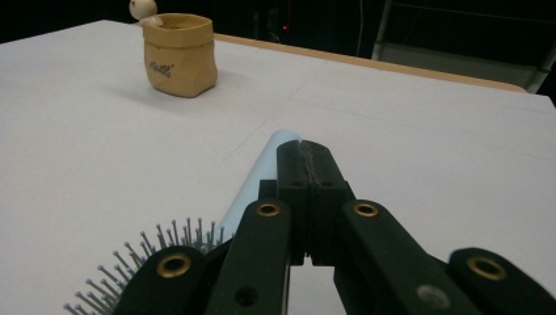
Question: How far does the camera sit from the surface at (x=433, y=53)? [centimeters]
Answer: 147.4 centimeters

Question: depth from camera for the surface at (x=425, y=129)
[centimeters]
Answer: 29.5 centimeters

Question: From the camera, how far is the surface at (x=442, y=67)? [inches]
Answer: 58.4 inches

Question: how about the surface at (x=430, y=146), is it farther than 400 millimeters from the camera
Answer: Nope

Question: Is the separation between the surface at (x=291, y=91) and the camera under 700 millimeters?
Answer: Yep

